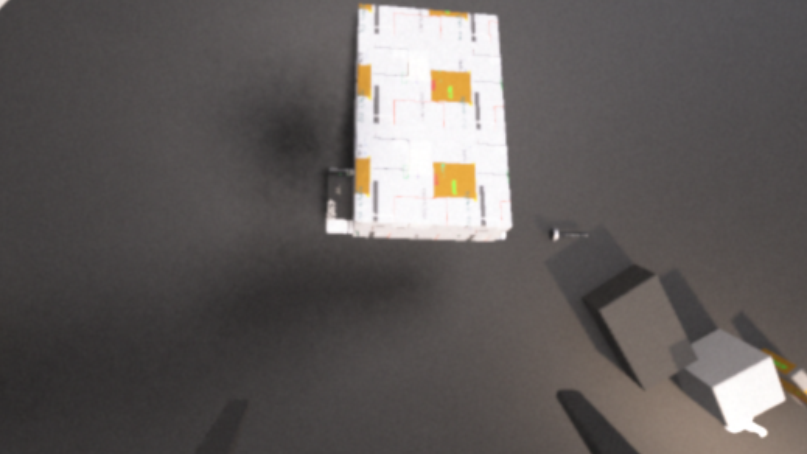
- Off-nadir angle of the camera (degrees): 16 deg
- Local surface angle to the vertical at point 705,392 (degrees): 0 deg
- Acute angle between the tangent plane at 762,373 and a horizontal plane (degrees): 1 deg
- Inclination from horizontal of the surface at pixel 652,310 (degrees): 0 deg
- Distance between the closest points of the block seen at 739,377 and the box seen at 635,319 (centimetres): 0.7 centimeters
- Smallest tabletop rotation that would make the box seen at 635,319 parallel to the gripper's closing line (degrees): 56 deg
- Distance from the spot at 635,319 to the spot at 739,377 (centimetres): 9.0 centimeters
